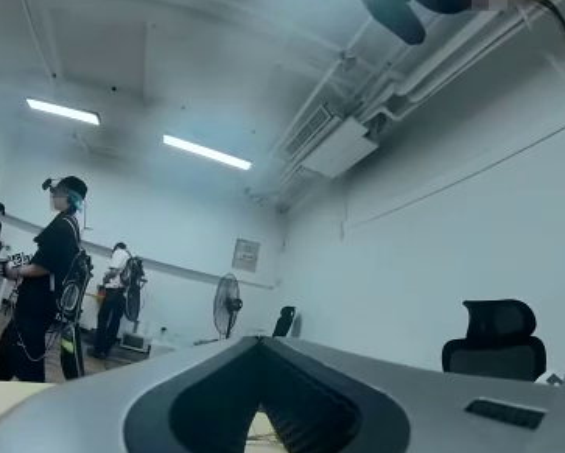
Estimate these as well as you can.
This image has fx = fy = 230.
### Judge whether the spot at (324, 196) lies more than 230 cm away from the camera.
yes

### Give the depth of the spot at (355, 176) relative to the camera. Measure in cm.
Roughly 310.5 cm.

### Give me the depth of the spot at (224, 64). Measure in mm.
Somewhere near 2308 mm.

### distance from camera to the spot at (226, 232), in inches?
It's about 173.0 in away.

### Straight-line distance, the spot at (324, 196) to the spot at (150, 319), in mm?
3605 mm

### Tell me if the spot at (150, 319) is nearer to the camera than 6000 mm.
yes

